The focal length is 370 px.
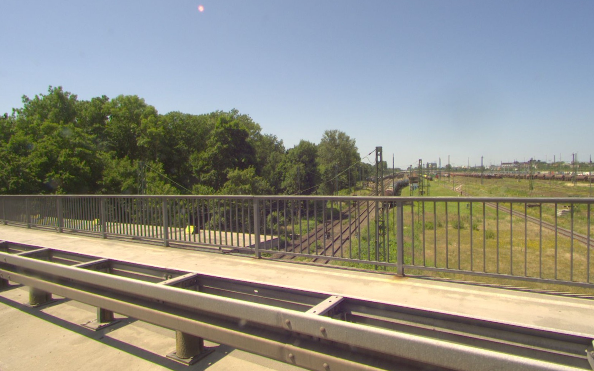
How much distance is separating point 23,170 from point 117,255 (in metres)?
39.2

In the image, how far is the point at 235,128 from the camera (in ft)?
230

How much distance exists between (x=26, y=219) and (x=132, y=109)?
5876 cm

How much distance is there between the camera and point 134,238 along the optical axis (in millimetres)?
8366

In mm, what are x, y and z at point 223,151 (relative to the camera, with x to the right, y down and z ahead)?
(-13119, -5886, 66865)

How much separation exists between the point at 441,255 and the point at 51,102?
59957 millimetres

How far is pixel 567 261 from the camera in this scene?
1498 inches

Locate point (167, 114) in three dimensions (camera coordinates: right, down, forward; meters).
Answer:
(-25.96, -13.54, 74.87)

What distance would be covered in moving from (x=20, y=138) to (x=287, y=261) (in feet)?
108

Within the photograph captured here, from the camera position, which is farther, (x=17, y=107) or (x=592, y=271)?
(x=17, y=107)

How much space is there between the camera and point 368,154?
23496 millimetres

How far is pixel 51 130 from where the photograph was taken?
47029mm

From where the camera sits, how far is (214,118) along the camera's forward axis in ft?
262

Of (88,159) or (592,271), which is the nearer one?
(592,271)

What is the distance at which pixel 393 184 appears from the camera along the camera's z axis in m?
52.7

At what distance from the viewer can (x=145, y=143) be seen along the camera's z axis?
61.2 meters

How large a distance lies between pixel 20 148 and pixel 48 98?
20963mm

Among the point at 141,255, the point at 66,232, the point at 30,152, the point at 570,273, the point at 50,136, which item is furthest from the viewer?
the point at 50,136

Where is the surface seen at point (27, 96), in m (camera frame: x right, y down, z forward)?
(-42.98, -13.59, 59.98)

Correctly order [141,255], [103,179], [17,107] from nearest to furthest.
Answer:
[141,255], [103,179], [17,107]

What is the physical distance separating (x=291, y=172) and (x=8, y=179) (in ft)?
156

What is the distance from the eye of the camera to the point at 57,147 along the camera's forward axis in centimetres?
4175

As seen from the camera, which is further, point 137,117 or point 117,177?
point 137,117
